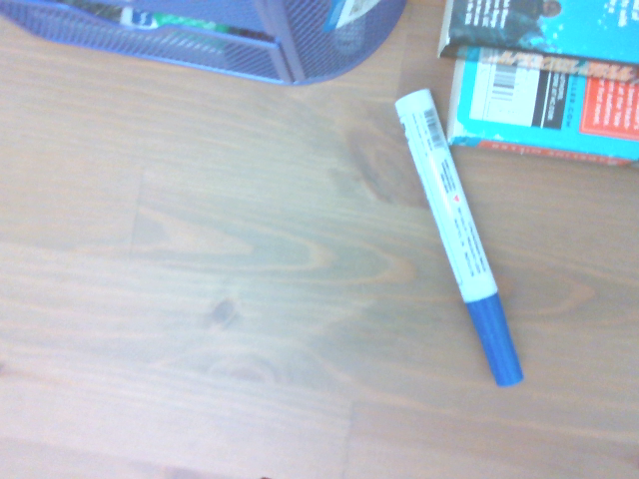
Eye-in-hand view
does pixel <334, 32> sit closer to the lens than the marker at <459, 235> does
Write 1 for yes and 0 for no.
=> 1
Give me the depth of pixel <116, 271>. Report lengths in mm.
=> I'd say 296 mm.
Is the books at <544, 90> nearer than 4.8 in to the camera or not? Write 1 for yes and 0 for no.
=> 0
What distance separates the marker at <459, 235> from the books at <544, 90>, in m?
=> About 0.071 m.
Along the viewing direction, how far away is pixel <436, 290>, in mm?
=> It's about 288 mm away.
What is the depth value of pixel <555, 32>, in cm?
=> I'd say 23.3 cm.
